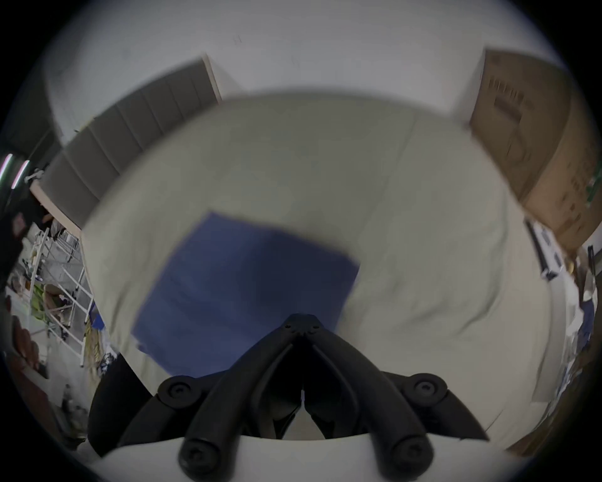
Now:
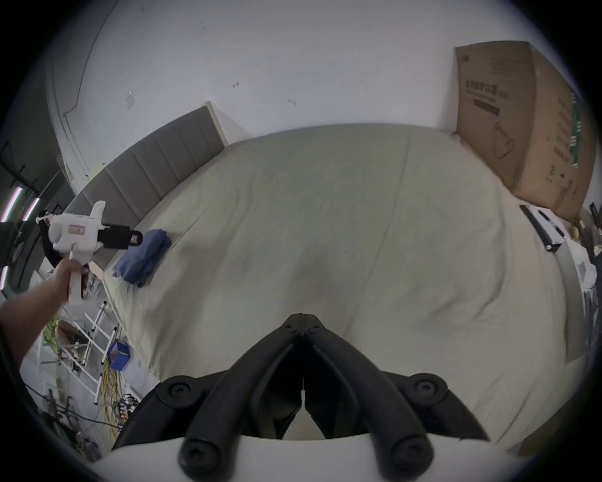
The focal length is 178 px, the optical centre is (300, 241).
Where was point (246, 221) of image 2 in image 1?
[210, 180]
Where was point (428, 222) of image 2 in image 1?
[424, 213]
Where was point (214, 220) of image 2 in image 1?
[180, 178]
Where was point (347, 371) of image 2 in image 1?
on the gripper
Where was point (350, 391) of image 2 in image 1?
on the gripper
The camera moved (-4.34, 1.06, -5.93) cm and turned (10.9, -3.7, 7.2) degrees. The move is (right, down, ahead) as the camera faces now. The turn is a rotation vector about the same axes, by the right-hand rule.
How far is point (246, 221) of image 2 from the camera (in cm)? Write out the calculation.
In image 1: (210, 180)
Lens distortion: too large to triangulate
Depth by eye ≈ 39.7 cm
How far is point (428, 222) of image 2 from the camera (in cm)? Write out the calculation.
In image 1: (424, 213)
Lens distortion: too large to triangulate
Depth by eye ≈ 27.5 cm
